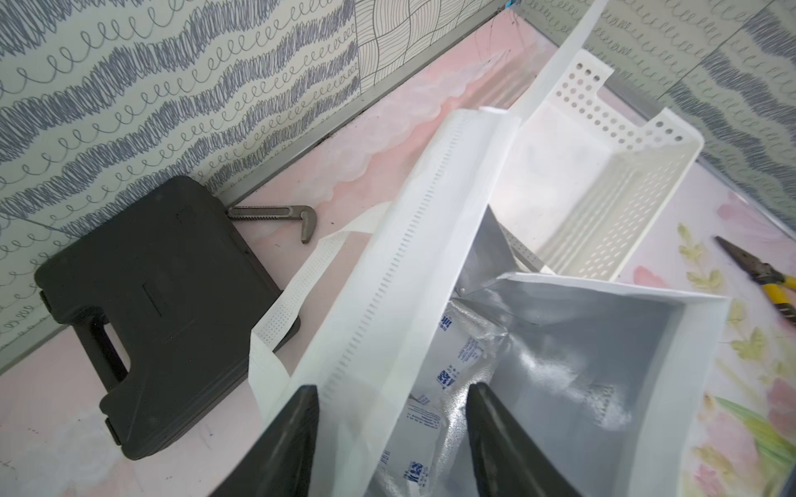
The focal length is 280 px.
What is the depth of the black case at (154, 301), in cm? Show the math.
Real size ≈ 23.1 cm
Opposite edges: (104, 224), (220, 400)
Apparent size = √((220 − 104)² + (400 − 224)²) = 211 px
Distance from the camera = focal length × real size ÷ apparent size = 280 × 23.1 ÷ 211 = 30.7 cm
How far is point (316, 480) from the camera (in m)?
0.085
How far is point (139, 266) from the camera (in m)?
0.308
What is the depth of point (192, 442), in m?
0.319
